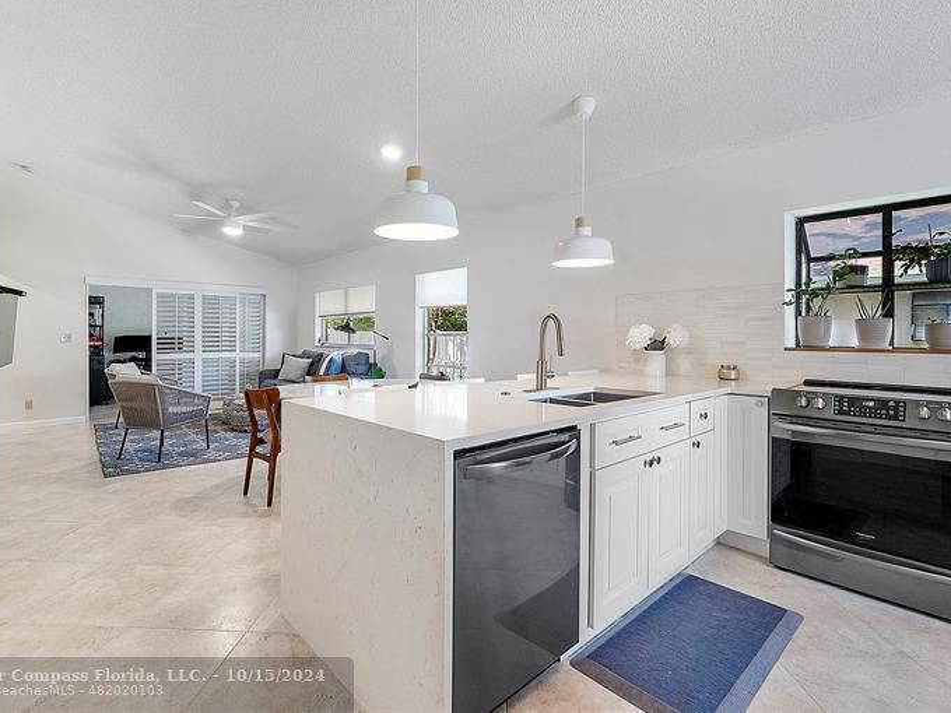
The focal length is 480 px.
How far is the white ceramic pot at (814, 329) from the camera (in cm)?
289.6
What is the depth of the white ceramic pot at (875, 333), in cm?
272.1
